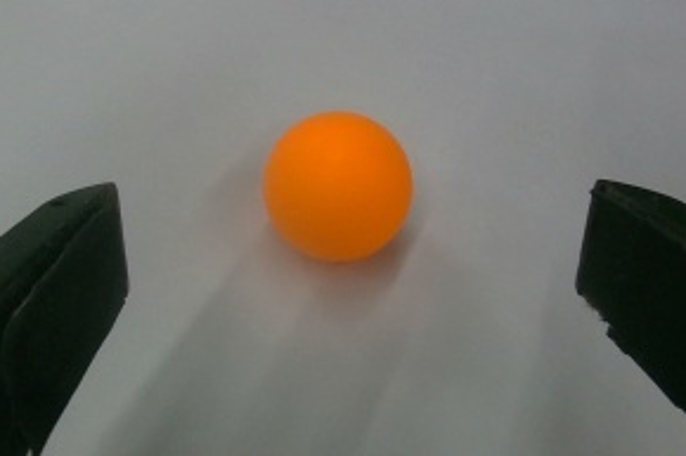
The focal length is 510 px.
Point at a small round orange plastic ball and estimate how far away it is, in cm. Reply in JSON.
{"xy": [337, 183], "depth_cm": 12.3}
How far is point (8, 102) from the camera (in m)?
0.17
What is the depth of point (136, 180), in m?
0.16
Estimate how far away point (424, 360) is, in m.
0.13
